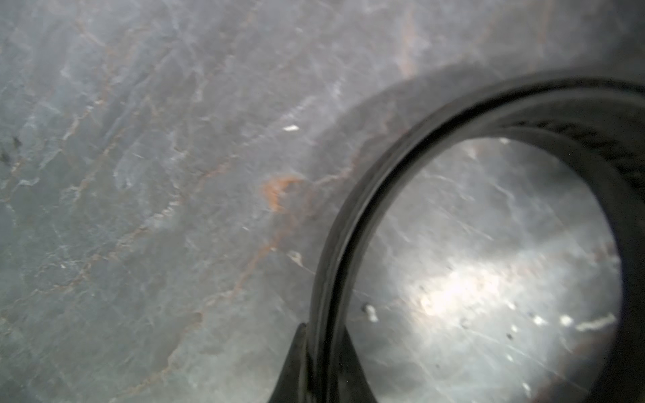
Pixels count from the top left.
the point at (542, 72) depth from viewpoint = 0.084 metres
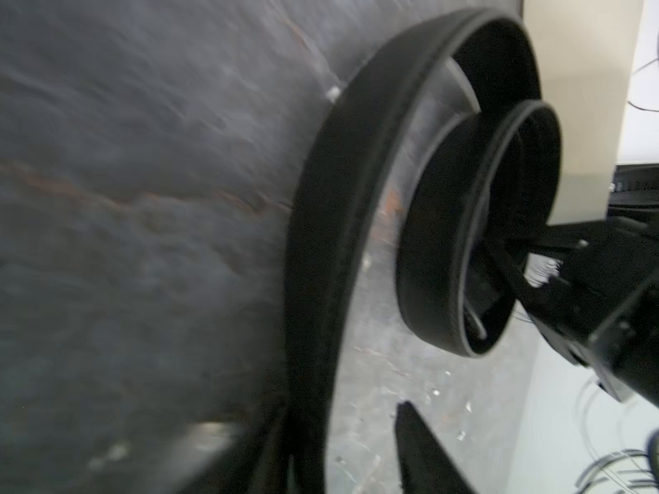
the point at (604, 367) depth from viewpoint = 0.113 metres
